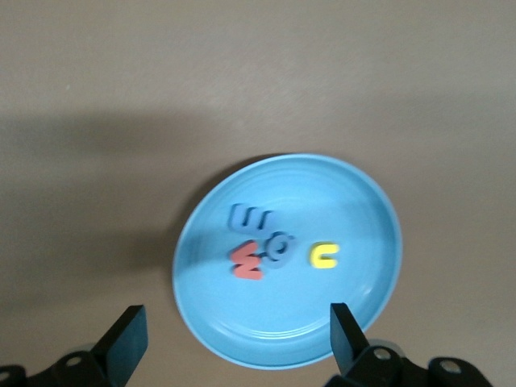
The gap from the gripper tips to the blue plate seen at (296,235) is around 0.123 meters.
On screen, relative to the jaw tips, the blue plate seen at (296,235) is higher.
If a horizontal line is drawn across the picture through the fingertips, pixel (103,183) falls above it.
